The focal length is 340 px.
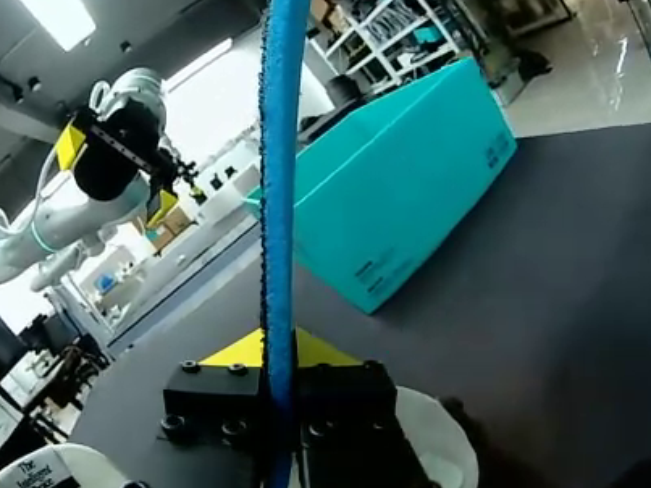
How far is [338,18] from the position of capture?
3.867 metres

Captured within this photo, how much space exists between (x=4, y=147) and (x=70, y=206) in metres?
4.866

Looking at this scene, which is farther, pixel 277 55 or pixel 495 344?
pixel 495 344

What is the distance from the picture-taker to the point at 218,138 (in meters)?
4.388

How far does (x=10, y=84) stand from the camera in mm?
2145

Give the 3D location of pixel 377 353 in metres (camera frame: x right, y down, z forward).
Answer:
(0.048, 0.098, 0.292)

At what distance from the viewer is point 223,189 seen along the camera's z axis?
1.895m

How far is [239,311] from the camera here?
0.582 meters

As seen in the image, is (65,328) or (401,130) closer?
(401,130)

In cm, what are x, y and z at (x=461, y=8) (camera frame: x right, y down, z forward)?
(128.6, -200.0, 230.3)

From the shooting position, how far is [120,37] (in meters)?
3.250

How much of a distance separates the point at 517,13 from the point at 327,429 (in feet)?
18.647

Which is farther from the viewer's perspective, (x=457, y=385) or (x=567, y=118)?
(x=567, y=118)

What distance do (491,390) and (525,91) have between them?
3.233m

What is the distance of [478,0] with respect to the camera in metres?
2.358

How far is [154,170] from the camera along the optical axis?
0.320 meters

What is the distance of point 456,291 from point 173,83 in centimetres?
493.3

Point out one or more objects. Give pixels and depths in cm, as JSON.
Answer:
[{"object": "sneaker", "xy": [462, 446], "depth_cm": 10.9}, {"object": "insole", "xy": [277, 131], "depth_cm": 6.8}]
